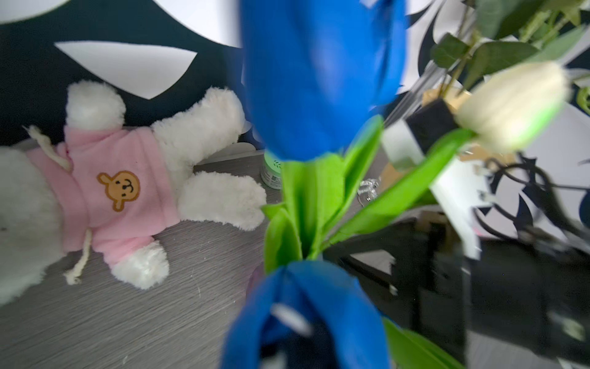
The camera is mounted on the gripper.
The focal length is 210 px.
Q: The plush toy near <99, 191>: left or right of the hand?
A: left
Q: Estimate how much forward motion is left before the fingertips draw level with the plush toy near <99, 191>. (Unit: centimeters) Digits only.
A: 11.9
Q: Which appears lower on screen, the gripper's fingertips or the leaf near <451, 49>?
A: the gripper's fingertips
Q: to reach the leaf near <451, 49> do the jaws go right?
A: yes
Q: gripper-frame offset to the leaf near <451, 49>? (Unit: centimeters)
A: 16.2 right, 10.3 up and 19.2 forward
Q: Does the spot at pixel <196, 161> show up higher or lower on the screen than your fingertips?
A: higher
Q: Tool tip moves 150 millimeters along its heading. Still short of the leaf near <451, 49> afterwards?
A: yes
